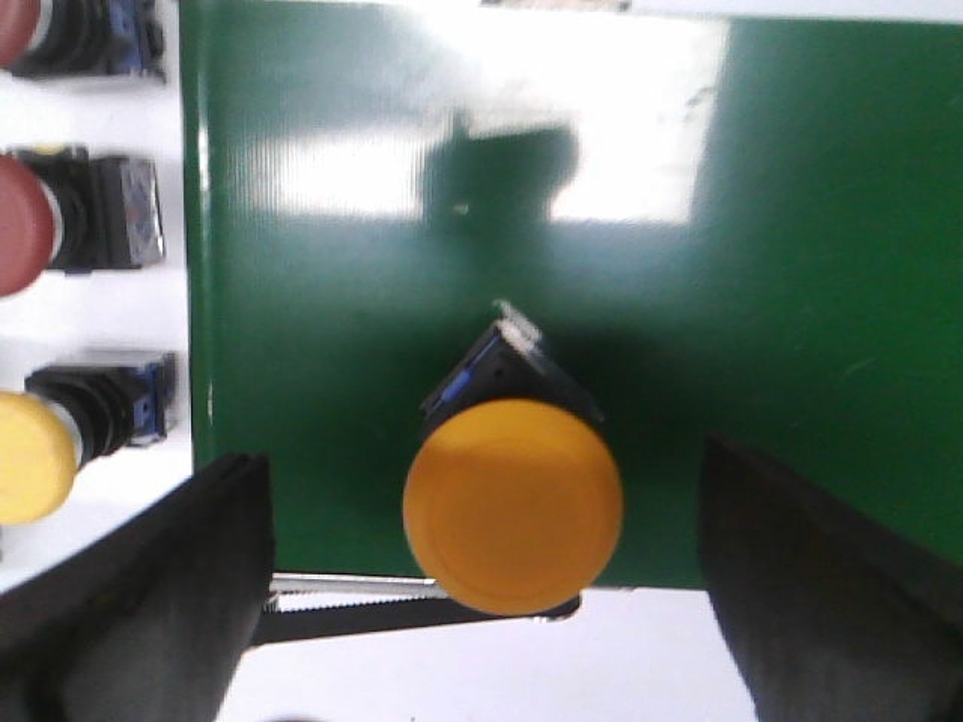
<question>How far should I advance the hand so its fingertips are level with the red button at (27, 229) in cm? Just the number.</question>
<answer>9.3</answer>
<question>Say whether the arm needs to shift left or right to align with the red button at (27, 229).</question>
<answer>left</answer>
